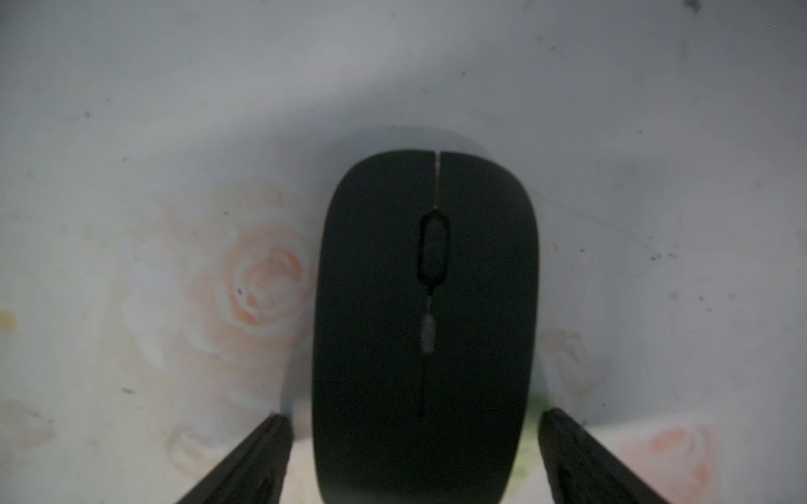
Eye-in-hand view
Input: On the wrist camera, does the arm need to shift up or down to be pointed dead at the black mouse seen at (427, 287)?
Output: Up, in the image.
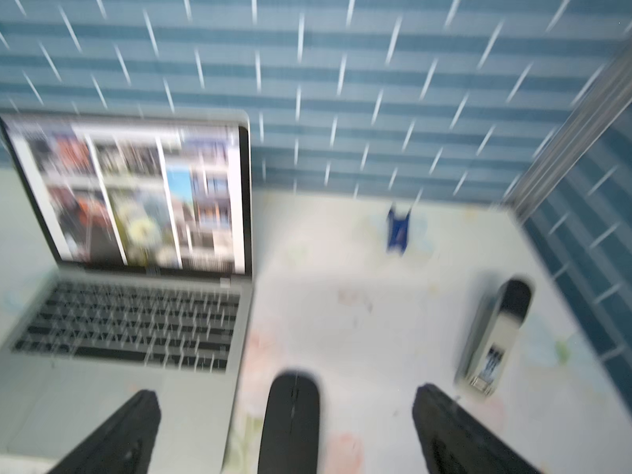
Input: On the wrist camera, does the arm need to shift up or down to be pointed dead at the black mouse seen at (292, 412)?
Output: Down, in the image.
